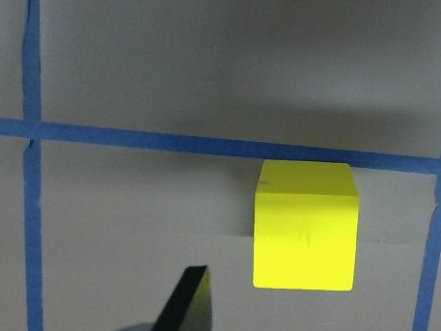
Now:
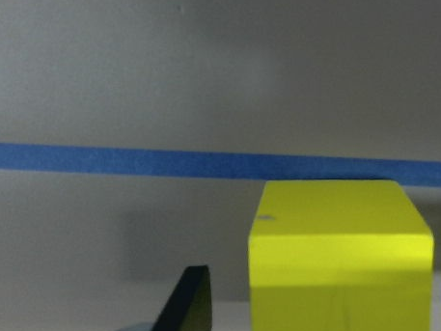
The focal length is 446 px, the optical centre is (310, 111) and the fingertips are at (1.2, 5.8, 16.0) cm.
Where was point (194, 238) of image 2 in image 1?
[217, 196]
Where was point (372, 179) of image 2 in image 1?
[332, 162]
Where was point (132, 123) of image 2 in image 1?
[178, 116]
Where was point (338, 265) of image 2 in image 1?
[305, 211]
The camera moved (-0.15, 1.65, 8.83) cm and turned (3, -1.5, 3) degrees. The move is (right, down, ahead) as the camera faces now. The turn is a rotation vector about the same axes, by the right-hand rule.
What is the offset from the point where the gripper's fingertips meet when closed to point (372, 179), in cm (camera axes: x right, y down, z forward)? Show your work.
Match in image 1: (332, 162)
Lens distortion: small
Without the rotation = (332, 162) rotated by (-3, 1.5, -3) degrees = (347, 184)
Parallax in x = 347 - 372 = -25 px
Pixels from centre = 347 - 310 = 37 px
Depth = (focal length * move right - pixels from centre * move ahead) / parallax = (446 * (-0.15) - 37 * 8.83) / (-25) = (-66.9 - 326.71) / (-25) = -393.61 / (-25) = 15.7 cm
Right of the camera = (x - centre x) * depth / focal length = (372 - 310) * 15.7 / 446 = 2.2 cm
Down from the camera = (y - centre y) * depth / focal length = (179 - 111) * 15.7 / 446 = 2.4 cm
Offset = (right, down, depth) - fingertips = (2.2, 2.4, 15.7) - (1.2, 5.8, 16.0) = (1.0, -3.4, -0.3) cm
Would the fingertips close on that exact spot? no
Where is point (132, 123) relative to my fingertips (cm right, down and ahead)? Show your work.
Match in image 1: (178, 116)
Lens distortion: small
Without the rotation = (178, 116) rotated by (-3, 1.5, -3) degrees = (191, 146)
Parallax in x = 191 - 132 = 59 px
Pixels from centre = 191 - 310 = -119 px
Depth = (focal length * move right - pixels from centre * move ahead) / parallax = (446 * (-0.15) - (-119) * 8.83) / 59 = (-66.9 - (-1050.77)) / 59 = 983.87 / 59 = 16.7 cm
Right of the camera = (x - centre x) * depth / focal length = (132 - 310) * 16.7 / 446 = -6.7 cm
Down from the camera = (y - centre y) * depth / focal length = (123 - 111) * 16.7 / 446 = 0.4 cm
Offset = (right, down, depth) - fingertips = (-6.7, 0.4, 16.7) - (1.2, 5.8, 16.0) = (-7.9, -5.4, 0.7) cm
Would the fingertips close on that exact spot? no
